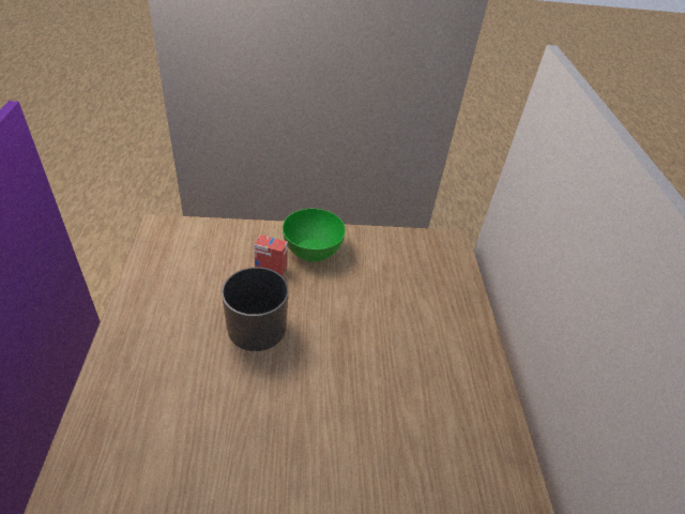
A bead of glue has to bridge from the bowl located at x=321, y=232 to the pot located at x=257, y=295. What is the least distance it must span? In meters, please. 0.12
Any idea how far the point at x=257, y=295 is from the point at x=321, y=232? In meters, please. 0.25
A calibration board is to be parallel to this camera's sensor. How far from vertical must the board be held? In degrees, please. 43
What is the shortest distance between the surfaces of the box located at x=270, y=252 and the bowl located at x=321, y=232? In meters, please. 0.01
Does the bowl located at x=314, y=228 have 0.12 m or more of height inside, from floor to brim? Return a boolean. false
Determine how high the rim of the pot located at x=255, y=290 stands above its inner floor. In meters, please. 0.10
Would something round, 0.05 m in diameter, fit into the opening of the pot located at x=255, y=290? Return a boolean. true
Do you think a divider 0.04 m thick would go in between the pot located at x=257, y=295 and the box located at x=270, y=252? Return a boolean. true
